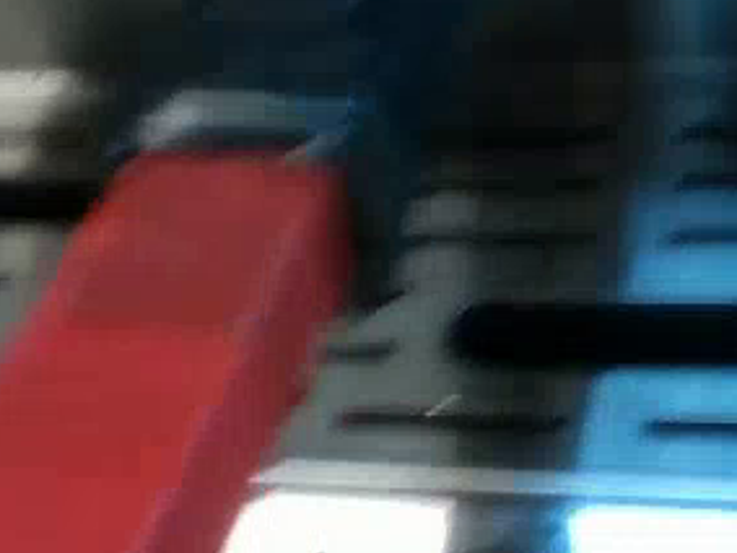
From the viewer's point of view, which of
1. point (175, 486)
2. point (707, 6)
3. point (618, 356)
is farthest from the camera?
point (707, 6)

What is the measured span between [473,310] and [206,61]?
0.135m

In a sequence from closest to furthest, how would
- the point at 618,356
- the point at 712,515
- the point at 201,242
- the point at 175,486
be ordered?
the point at 175,486 → the point at 201,242 → the point at 712,515 → the point at 618,356

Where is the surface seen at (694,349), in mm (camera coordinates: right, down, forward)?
(56, 13, 279)

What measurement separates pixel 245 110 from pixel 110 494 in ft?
0.152

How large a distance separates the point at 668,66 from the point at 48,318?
0.715ft

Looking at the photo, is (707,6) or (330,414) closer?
(330,414)

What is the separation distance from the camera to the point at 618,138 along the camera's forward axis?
1.041 feet

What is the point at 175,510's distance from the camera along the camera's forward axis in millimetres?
116

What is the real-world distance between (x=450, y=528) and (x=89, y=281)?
121 mm

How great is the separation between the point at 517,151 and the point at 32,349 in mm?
201

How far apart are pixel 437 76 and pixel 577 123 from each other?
158 millimetres

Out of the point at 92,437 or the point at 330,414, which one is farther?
the point at 330,414

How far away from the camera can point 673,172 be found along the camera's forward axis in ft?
1.005

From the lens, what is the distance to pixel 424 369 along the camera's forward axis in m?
0.271

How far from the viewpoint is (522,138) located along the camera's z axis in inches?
12.73

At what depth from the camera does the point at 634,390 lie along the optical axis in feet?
0.856

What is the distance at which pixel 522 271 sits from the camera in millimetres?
289

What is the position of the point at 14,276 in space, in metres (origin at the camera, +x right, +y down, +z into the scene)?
(-0.069, 0.000, 0.307)

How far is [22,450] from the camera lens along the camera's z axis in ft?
0.395

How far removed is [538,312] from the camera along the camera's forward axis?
0.924 ft

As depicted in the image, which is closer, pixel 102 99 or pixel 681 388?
pixel 681 388

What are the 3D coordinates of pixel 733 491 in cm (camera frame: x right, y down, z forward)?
(5.5, 3.3, 24.1)
